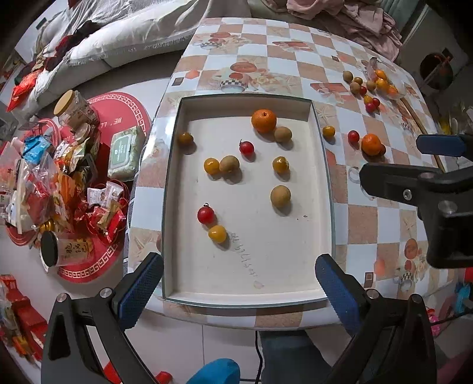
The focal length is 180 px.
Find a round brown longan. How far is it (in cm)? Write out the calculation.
Pixel: (283, 134)
Endpoints: (273, 131), (291, 138)
Size in pixels = √((291 − 273)² + (138 − 131)²) = 19 px
Actual size ≈ 2.7 cm
Distance from the camera = focal length × actual size / size in pixels = 180 × 2.7 / 19 = 25.6 cm
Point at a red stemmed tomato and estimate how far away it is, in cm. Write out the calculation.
Pixel: (205, 215)
Endpoints: (199, 209), (213, 223)
Size in pixels = √((213 − 199)² + (223 − 209)²) = 20 px
Actual size ≈ 2.5 cm
Distance from the camera = focal length × actual size / size in pixels = 180 × 2.5 / 20 = 22.5 cm
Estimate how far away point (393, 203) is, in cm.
24.1
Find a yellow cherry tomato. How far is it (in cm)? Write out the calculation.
Pixel: (211, 165)
Endpoints: (210, 157), (212, 176)
Size in pixels = √((212 − 210)² + (176 − 157)²) = 19 px
Actual size ≈ 2.4 cm
Distance from the camera = focal length × actual size / size in pixels = 180 × 2.4 / 19 = 22.7 cm
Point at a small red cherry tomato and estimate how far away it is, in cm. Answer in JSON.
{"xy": [246, 147], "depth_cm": 23.8}
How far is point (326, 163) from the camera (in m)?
0.22
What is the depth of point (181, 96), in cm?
28.0
